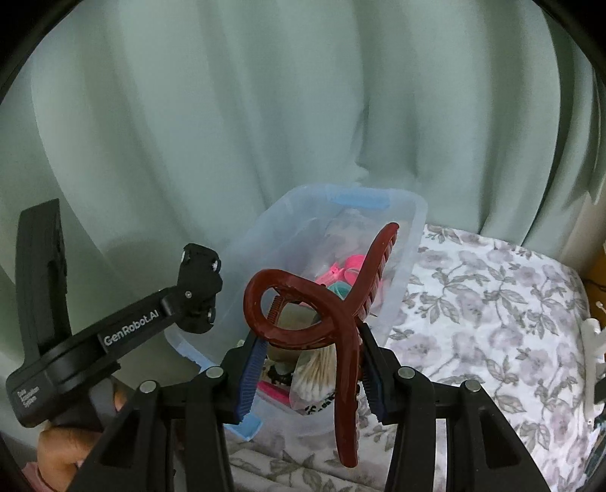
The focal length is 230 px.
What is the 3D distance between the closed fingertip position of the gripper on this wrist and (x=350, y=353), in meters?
0.047

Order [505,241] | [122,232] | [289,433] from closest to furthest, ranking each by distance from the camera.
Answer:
[122,232] → [289,433] → [505,241]

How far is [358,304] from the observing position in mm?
102

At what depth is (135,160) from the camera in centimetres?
20.7

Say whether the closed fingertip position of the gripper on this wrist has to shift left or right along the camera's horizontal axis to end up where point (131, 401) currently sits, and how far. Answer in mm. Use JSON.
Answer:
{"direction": "left", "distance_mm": 61}

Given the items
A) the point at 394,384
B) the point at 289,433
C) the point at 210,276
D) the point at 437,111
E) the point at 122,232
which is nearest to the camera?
the point at 394,384

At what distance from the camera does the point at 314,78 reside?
0.290 meters

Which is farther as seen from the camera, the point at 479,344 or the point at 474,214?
the point at 474,214

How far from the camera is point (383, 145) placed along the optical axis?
0.385m

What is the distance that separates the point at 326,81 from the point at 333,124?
8.5cm

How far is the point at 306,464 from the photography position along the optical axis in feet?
0.654

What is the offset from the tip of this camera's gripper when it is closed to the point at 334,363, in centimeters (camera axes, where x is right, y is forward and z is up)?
(2.5, 7.1, -5.3)

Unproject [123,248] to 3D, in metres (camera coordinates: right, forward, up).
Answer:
(-0.209, 0.204, 0.021)

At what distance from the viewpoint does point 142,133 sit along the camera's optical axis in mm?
202

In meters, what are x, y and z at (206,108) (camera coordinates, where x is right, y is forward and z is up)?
(-0.134, 0.237, 0.212)

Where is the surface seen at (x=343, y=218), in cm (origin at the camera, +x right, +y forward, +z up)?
(5.8, 35.7, 7.5)

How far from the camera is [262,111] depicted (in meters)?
0.348

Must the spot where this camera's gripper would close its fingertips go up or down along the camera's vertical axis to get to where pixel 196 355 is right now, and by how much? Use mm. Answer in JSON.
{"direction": "down", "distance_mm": 40}

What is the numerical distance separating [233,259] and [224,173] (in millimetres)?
138

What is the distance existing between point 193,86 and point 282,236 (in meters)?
0.262

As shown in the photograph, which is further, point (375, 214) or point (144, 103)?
point (375, 214)

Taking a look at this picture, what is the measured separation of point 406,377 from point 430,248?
1.349 feet

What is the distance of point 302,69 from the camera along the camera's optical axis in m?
0.276

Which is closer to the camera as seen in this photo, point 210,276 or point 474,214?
point 210,276

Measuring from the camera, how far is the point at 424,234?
44.6 cm

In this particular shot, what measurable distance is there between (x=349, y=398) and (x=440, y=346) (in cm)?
26.9

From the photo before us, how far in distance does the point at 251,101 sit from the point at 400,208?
1.038ft
